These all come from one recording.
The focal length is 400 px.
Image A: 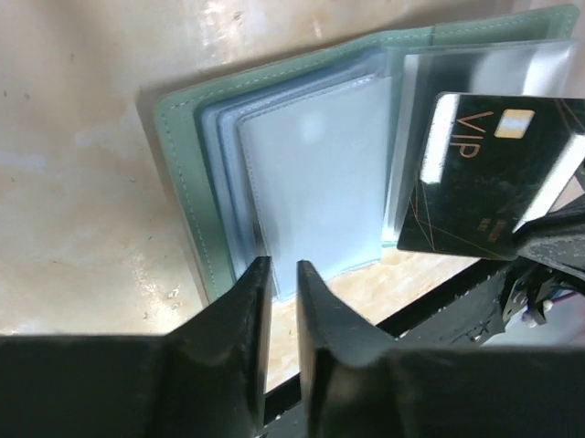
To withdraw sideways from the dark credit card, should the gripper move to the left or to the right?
left
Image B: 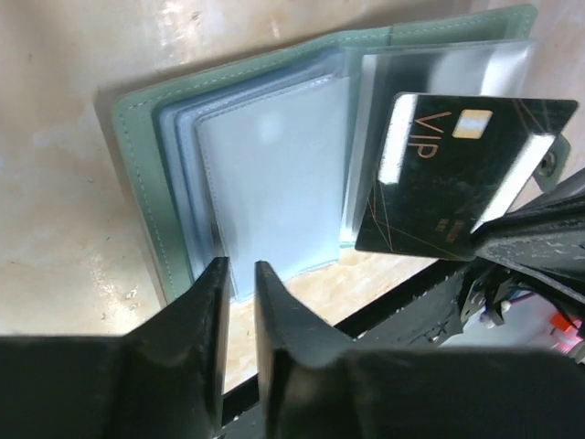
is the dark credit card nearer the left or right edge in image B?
right
